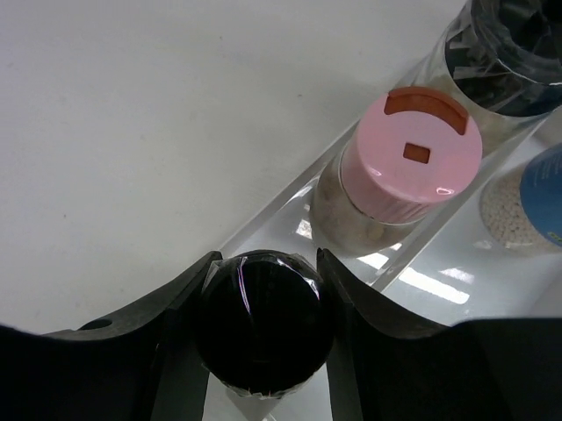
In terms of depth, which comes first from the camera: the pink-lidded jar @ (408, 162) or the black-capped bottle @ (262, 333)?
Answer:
black-capped bottle
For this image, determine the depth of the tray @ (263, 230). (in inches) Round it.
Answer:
9
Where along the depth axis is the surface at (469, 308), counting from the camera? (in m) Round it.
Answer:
0.22
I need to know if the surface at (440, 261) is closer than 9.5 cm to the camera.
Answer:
No
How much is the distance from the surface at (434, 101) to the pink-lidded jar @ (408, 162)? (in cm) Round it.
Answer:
3
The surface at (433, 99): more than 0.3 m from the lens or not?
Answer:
No
